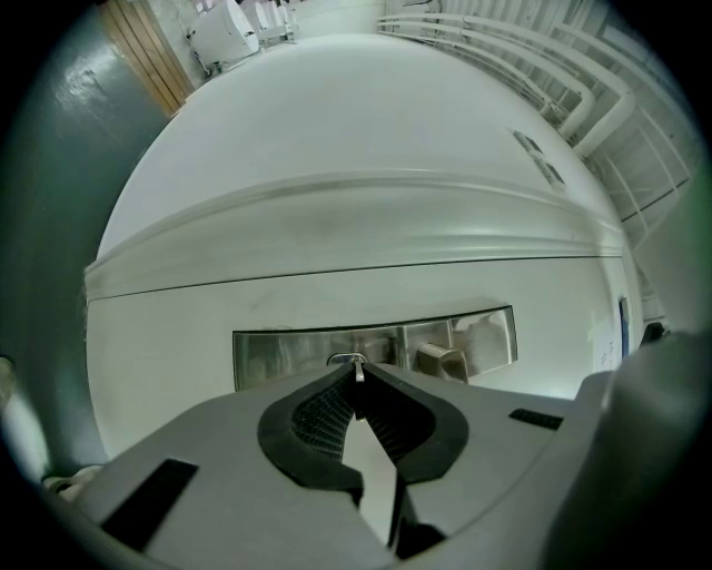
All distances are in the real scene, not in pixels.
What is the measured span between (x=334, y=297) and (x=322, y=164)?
0.563 ft

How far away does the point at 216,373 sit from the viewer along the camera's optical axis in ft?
0.489

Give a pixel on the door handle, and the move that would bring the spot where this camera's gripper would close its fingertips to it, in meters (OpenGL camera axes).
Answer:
(443, 359), offset (0.056, -0.001, 0.002)

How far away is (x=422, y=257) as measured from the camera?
0.173 metres

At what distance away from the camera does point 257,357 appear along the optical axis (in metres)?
0.149

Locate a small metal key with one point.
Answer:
(357, 376)

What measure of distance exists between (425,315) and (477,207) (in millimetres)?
151

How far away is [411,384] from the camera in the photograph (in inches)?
3.00

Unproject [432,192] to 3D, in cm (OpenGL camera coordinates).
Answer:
(8.9, 10.8, -17.2)

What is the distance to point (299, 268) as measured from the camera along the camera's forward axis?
0.554 feet

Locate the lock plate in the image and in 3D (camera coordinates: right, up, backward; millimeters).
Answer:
(289, 354), at (-63, -68, -148)

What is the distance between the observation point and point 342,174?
7.11 inches

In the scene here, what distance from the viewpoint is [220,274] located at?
0.169 metres

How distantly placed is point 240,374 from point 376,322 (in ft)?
0.510

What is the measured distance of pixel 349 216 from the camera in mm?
172

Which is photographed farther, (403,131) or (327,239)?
(403,131)

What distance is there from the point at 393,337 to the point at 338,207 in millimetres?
145

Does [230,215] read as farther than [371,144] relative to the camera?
No

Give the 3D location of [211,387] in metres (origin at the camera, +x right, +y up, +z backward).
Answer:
(-0.172, -0.124, -0.145)
